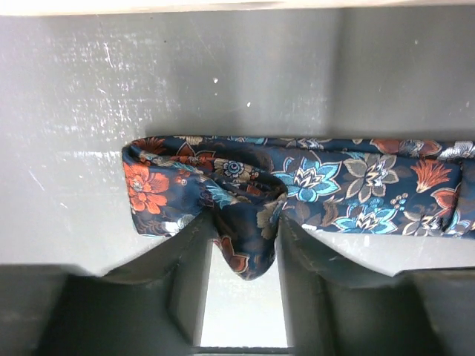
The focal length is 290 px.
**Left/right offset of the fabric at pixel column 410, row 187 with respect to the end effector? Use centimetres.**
9.5 cm right, roughly.

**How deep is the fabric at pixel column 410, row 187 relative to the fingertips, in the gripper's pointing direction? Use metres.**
0.021 m forward.

